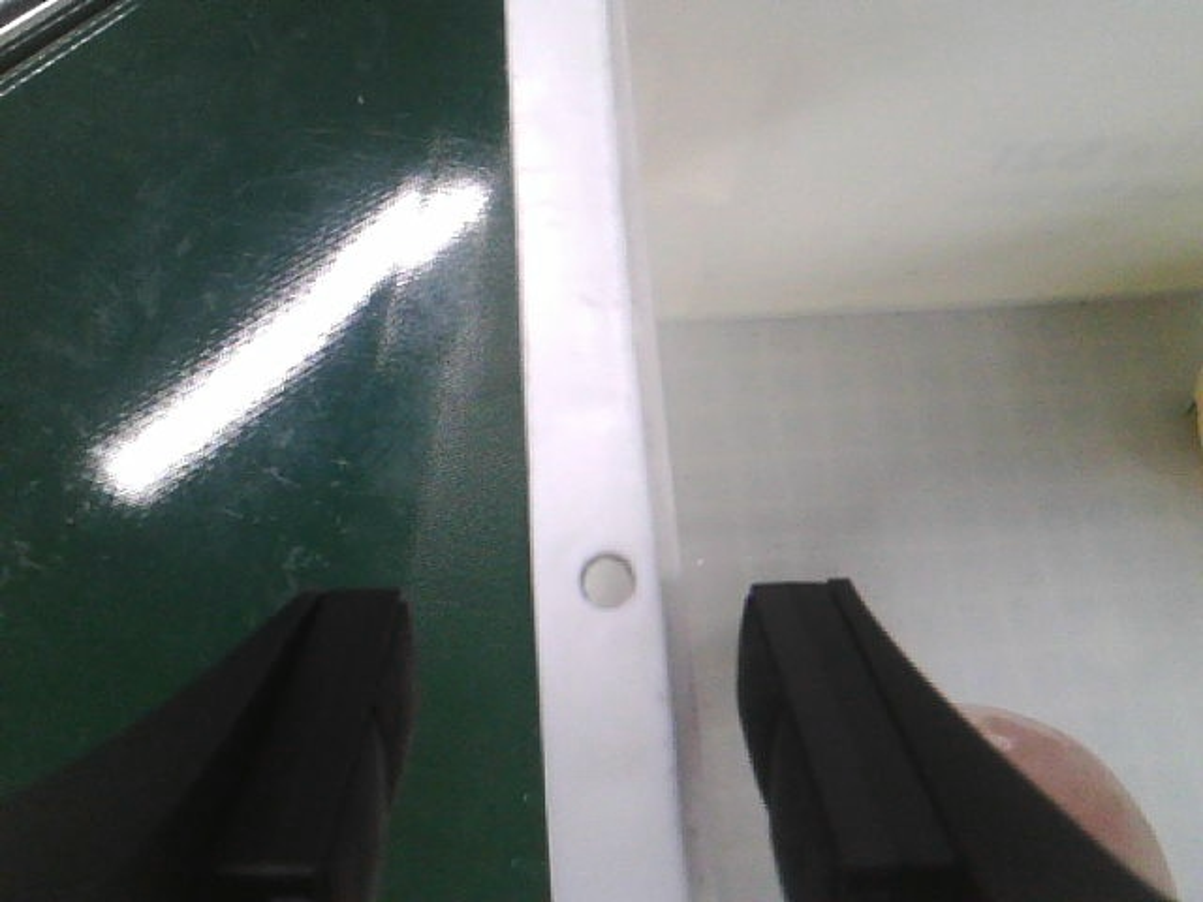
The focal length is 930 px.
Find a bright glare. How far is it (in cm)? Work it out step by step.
Pixel: (156, 450)
Edge pixels: (110, 488), (474, 182)
Size in pixels = √((474 − 110)² + (488 − 182)²) = 476 px
True size ≈ 17.9 cm
Depth = focal length × true size ÷ size in pixels = 930 × 17.9 ÷ 476 = 35.0 cm
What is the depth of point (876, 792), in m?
0.08
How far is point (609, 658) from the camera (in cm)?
10.2
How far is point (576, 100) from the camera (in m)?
0.13
